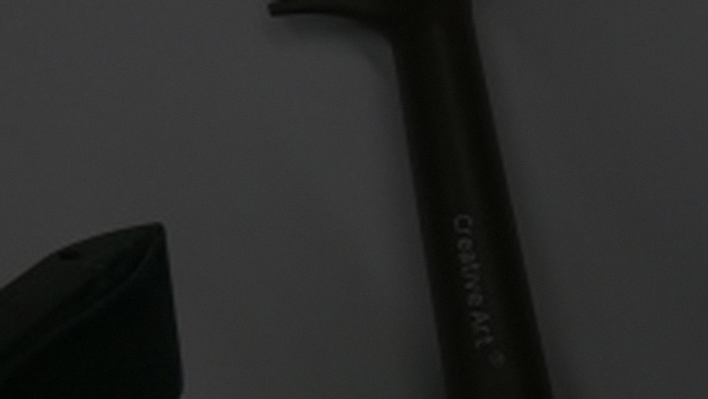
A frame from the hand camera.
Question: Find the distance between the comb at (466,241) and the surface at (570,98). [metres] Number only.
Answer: 0.050

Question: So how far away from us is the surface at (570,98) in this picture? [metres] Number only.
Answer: 0.166

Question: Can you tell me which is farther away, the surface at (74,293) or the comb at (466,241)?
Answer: comb at (466,241)

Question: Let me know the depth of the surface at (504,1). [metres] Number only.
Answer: 0.177

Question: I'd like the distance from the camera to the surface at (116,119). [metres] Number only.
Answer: 0.175

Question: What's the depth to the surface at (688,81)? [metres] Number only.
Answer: 0.164

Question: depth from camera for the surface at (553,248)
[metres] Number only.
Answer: 0.154

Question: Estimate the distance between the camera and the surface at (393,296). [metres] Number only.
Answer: 0.154

